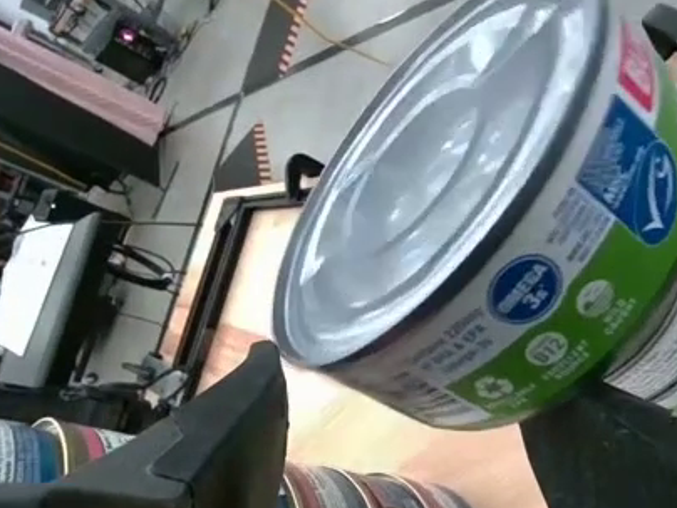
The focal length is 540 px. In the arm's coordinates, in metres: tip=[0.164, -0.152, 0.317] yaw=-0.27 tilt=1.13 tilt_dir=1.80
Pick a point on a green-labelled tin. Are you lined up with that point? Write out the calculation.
Green-labelled tin: pixel (505, 217)
Going straight down, the gripper lands at: (406, 369)
Offset right in the image ~ 0.039 m
Offset up in the image ~ 0.002 m
Image right, in the arm's axes = (cos(yaw), sin(yaw)) = (cos(-0.27), sin(-0.27)) = (0.964, -0.267)
Image up, in the arm's axes = (-sin(yaw), cos(yaw)) = (0.267, 0.964)
Move = offset right * image right + offset up * image up = 0.039 * (0.964, -0.267) + 0.002 * (0.267, 0.964) = (0.038, -0.008) m
New position = tip + move = (0.164, -0.152) + (0.038, -0.008) = (0.202, -0.160) m
Length of the move = sqrt(0.038**2 + (-0.008)**2) = 0.039 m
Lined up (within 0.02 m)? 0.039 >= 0.02, so no
